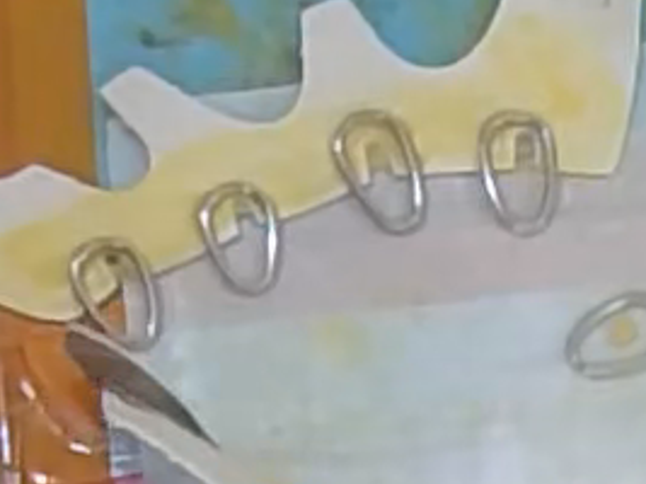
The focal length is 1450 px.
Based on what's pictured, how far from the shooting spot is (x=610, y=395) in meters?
0.357

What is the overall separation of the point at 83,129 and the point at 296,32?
65 mm

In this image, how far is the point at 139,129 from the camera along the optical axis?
0.384m

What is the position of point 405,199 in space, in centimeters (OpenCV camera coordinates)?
(2.2, -1.1, 38.0)

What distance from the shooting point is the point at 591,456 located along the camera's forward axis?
35.1 centimetres

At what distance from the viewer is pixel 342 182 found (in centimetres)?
38.1

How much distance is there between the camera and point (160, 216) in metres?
0.373

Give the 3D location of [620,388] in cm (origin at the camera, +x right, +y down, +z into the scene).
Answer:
(7.4, 3.6, 35.8)

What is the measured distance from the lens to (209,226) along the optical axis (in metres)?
0.375

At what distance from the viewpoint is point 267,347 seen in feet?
1.189

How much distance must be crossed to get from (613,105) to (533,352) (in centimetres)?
7.1

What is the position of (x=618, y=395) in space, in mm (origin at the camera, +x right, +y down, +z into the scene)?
(73, 38, 357)

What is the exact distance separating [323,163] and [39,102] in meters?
0.077

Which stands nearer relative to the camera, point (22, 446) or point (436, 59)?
point (22, 446)

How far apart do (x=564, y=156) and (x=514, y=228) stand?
2.4 centimetres

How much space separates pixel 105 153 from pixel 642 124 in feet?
0.470

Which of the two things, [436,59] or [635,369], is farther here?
[436,59]

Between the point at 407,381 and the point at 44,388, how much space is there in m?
0.090

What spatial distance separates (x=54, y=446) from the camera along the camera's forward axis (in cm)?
35.3

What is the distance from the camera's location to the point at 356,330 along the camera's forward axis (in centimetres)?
36.4
